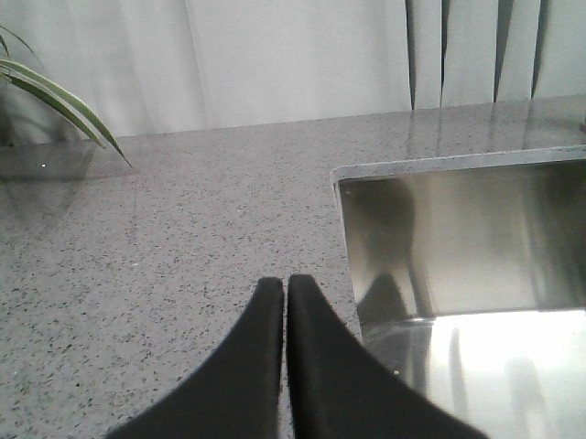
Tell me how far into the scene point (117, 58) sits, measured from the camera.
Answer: The depth is 58.0 centimeters.
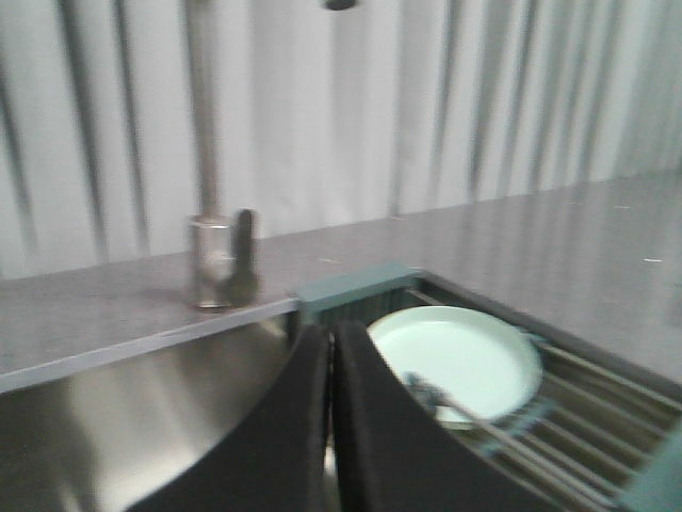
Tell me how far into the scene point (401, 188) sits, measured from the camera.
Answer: The depth is 90.9 centimeters.
